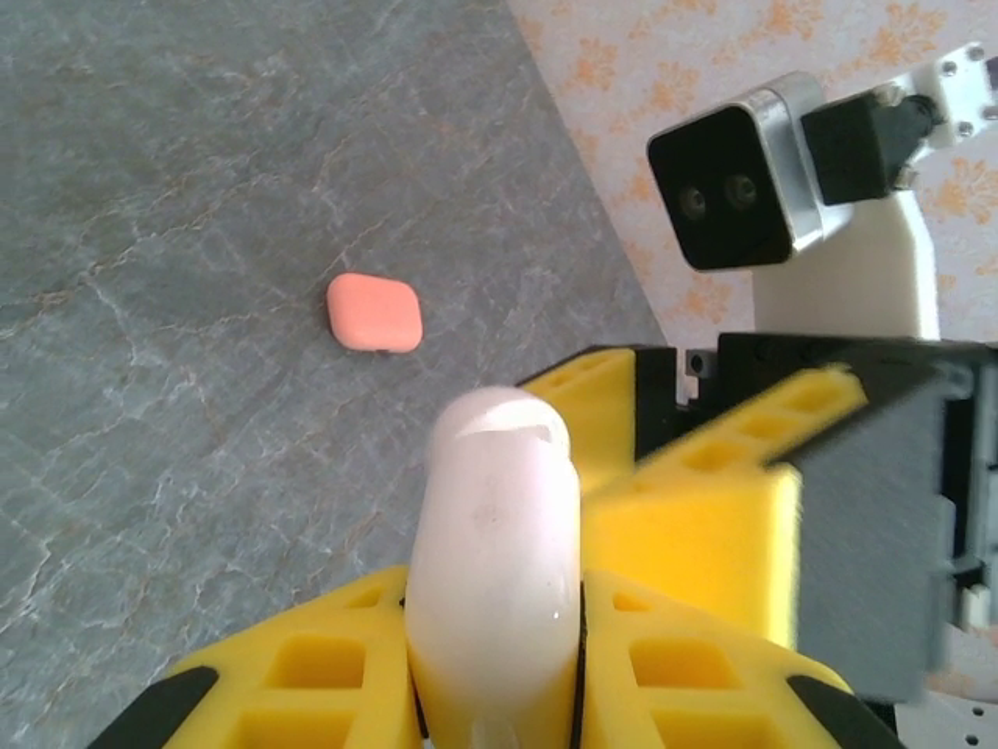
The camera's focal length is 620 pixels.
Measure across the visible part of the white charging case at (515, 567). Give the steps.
Actual span ≈ 2.0 cm
Edges: (409, 567), (580, 567)
Span in the image = 580 - 409 = 171 px
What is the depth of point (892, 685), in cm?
10.5
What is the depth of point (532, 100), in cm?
60.4
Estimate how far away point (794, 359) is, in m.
0.153
